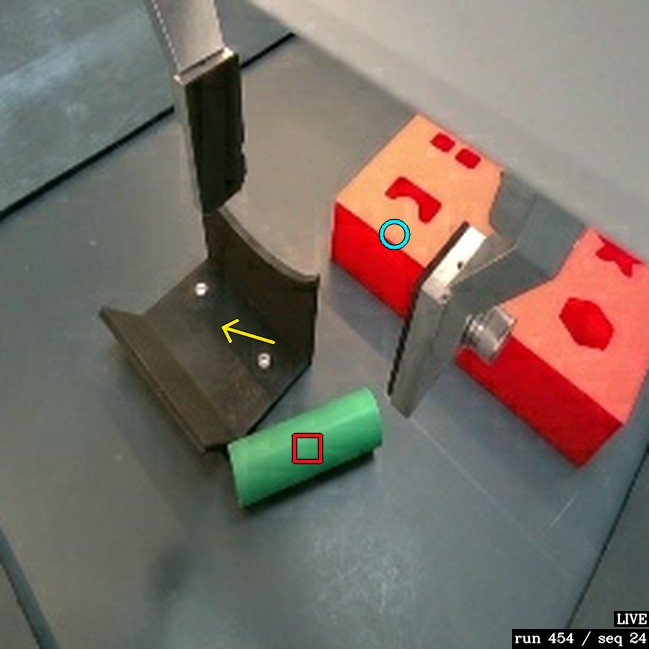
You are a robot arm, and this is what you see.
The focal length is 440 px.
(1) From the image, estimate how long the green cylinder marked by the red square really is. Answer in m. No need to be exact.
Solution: 0.10 metres end to end.
